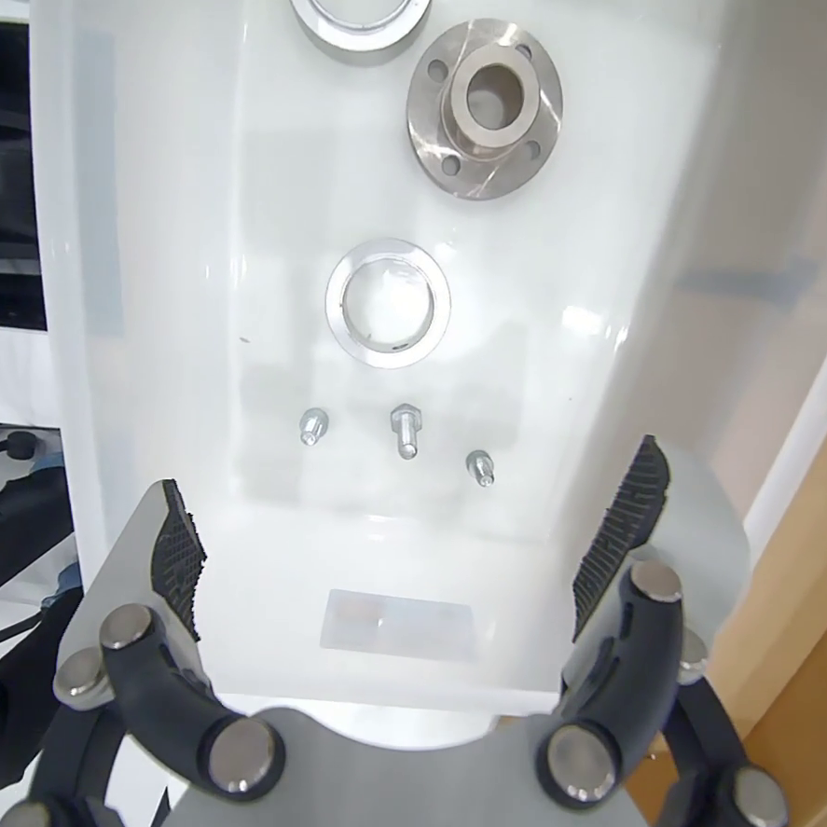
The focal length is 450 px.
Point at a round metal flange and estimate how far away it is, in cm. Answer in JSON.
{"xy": [477, 157], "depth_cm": 15.5}
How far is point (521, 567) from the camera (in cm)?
24.3
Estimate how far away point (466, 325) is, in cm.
19.4
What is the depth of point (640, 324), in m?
0.191
